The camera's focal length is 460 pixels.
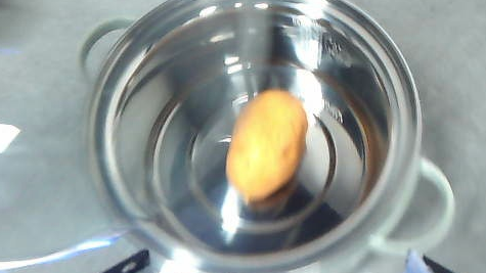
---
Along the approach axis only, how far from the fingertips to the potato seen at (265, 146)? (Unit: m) roughly 0.213 m
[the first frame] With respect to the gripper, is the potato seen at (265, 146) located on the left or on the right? left
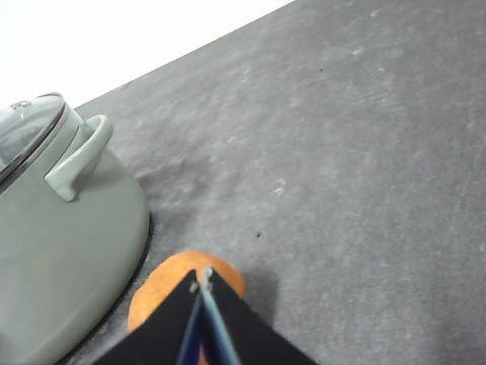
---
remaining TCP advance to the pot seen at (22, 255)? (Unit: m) roughly 0.146 m
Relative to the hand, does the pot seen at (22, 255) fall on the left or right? left
